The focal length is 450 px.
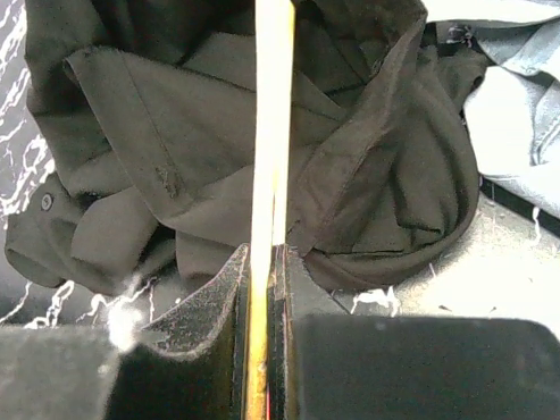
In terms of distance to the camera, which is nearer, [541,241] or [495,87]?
[541,241]

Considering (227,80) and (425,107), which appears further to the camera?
(227,80)

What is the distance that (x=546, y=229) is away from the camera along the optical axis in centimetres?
25.9

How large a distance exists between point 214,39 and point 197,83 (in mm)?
46

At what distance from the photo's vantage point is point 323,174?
0.229 m

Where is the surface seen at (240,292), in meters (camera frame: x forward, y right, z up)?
(0.102, -0.009, -0.019)

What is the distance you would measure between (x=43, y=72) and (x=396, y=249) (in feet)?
0.774

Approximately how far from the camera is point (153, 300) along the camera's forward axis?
34.1cm

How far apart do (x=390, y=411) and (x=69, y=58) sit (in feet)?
0.881

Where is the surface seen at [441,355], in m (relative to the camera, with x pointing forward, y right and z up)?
(0.034, 0.013, -0.011)

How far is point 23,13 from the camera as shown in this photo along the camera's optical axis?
0.525m

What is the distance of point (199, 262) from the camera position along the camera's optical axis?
0.949 ft

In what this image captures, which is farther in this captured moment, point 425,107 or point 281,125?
point 425,107

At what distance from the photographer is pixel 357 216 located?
239mm

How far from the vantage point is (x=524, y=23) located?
25.0cm

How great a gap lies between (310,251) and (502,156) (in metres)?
0.131

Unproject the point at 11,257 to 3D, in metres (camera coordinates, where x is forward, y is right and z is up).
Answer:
(0.398, -0.237, -0.042)

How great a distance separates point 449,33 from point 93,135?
0.269 m

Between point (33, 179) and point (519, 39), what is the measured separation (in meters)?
0.427

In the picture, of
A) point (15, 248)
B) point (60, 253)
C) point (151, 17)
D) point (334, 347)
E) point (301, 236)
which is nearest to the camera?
point (334, 347)

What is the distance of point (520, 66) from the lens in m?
0.277

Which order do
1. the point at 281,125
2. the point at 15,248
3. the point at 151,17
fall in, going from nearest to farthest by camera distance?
1. the point at 281,125
2. the point at 151,17
3. the point at 15,248

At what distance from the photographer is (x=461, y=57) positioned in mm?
276
